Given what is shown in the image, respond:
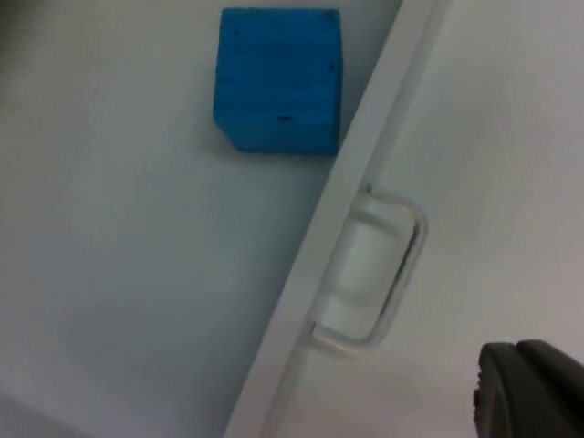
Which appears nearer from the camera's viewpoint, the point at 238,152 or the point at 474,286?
the point at 474,286

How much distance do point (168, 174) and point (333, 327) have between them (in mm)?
121

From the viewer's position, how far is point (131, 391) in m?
0.28

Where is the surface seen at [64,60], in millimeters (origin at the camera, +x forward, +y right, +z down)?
(301, -123, -90)

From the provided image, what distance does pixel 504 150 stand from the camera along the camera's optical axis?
0.26m

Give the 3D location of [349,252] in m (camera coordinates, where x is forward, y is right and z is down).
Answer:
(0.266, 0.025, 0.011)

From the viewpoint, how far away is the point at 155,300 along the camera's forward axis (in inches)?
11.31

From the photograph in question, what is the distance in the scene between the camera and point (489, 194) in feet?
0.84

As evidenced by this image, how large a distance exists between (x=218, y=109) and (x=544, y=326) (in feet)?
0.54

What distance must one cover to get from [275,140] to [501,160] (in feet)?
0.34

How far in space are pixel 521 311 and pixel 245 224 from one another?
134 millimetres

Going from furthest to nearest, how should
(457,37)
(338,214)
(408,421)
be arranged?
(457,37), (408,421), (338,214)

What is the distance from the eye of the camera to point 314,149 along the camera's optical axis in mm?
265

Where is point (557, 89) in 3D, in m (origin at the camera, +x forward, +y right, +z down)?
(0.258, 0.120, -0.064)

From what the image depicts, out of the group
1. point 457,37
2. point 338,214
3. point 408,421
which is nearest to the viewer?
point 338,214

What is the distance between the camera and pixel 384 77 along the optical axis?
0.709 feet

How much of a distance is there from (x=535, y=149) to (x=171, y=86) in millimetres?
191

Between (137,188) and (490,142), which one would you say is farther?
(137,188)

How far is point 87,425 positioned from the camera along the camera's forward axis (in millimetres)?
283

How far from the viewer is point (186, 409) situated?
0.27 m

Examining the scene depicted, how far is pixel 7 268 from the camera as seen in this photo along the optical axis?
31.2 cm

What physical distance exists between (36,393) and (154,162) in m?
0.14

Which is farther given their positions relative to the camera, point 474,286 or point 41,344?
point 41,344
